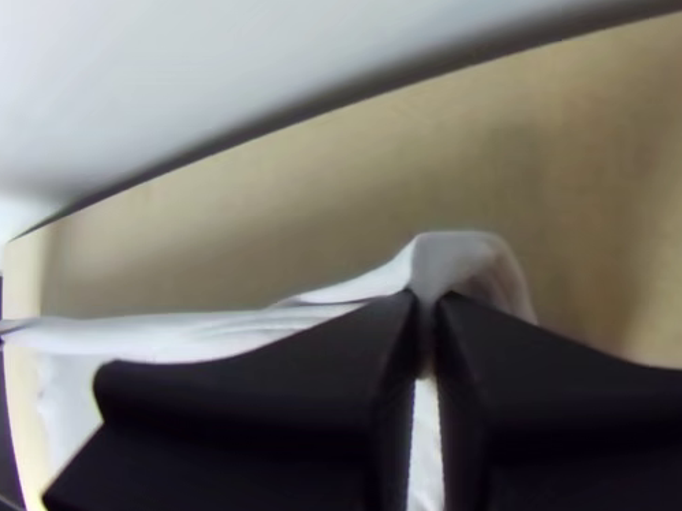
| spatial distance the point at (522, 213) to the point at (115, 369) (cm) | 17.1 |
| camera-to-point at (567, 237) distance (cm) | 17.0 |
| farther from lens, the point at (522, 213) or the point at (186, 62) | point at (186, 62) |
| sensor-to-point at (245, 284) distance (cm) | 27.8 |
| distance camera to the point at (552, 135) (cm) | 17.6 |
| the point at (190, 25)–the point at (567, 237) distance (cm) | 20.8 |
